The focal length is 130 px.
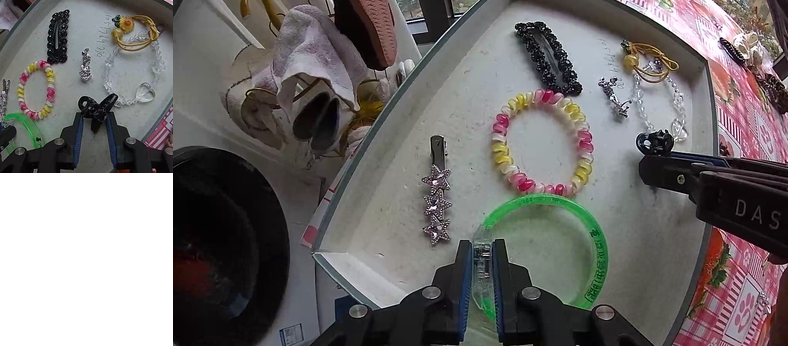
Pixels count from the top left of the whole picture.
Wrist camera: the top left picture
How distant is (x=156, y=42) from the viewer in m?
0.120

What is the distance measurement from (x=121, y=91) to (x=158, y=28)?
3.47 inches

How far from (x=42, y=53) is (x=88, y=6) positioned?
0.093 meters

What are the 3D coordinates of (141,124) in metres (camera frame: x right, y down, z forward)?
(0.055, 0.038, 0.119)

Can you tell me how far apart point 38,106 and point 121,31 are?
0.132 meters

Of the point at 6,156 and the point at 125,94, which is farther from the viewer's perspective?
the point at 6,156

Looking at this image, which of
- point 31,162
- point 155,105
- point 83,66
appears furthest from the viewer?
point 83,66

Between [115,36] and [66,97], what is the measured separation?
0.087 metres

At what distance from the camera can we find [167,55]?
11.9 cm

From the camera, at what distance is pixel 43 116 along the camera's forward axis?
147 millimetres

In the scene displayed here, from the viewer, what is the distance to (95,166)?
0.125 metres

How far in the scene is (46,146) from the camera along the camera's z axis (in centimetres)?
7.2

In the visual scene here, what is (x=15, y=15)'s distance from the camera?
357mm

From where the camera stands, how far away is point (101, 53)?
141mm

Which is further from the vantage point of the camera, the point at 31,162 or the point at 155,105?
the point at 155,105

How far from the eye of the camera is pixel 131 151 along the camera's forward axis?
0.227 ft

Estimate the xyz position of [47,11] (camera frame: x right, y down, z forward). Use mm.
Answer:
(-65, -120, 180)

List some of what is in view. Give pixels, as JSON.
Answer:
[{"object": "crystal bracelet", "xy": [156, 64]}]
